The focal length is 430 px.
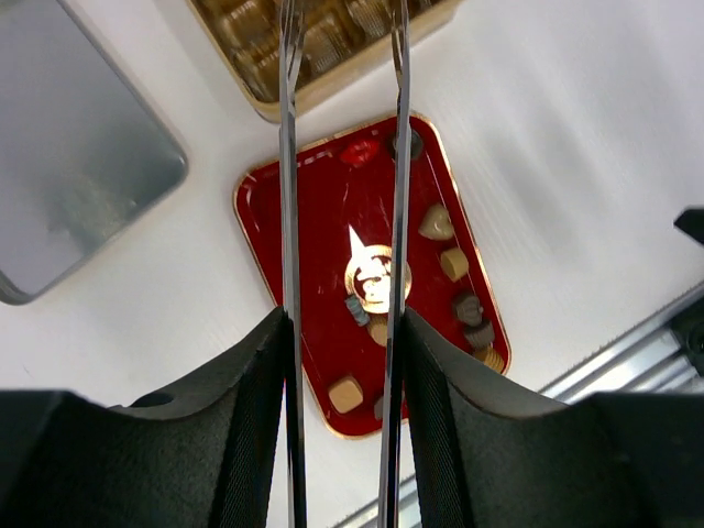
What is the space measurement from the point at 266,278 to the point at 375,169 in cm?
12.5

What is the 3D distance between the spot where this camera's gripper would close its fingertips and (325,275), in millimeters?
213

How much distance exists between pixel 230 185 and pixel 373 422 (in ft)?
0.769

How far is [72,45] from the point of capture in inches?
12.61

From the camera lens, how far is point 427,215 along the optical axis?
1.163ft

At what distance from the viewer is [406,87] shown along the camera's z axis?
34.3 cm

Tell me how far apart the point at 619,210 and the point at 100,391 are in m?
0.472

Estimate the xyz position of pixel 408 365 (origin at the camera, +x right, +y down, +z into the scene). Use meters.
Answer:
(0.015, 0.027, 0.115)

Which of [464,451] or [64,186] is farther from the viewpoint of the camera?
[64,186]

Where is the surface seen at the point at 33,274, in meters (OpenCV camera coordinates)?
(-0.258, 0.007, 0.344)

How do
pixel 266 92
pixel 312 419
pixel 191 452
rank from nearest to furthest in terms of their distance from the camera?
pixel 191 452 < pixel 266 92 < pixel 312 419

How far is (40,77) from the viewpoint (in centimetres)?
32.2

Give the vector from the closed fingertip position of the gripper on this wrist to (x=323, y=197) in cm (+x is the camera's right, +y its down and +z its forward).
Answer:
(-2.0, -7.4, 20.2)

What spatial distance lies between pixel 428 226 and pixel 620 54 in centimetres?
21.4

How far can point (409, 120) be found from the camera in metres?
0.339

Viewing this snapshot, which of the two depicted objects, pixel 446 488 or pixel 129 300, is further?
pixel 129 300

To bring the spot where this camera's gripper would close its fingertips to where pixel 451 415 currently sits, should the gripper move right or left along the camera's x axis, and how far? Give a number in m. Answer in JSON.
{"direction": "right", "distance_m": 0.020}

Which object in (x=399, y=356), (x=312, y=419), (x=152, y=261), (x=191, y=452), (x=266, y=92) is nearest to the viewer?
(x=191, y=452)

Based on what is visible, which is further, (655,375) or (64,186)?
(655,375)

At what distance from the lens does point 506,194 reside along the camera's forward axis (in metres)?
0.363

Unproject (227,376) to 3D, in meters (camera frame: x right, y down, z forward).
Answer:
(-0.025, 0.022, 0.087)

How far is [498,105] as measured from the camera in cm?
35.1

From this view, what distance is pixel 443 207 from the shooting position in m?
0.355

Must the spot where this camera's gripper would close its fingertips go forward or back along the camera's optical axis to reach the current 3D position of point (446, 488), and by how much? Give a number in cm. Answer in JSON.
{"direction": "back", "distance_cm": 7.6}

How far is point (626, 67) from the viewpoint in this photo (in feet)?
1.162

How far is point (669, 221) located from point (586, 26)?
18.1 centimetres

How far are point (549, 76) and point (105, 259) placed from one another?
392 millimetres
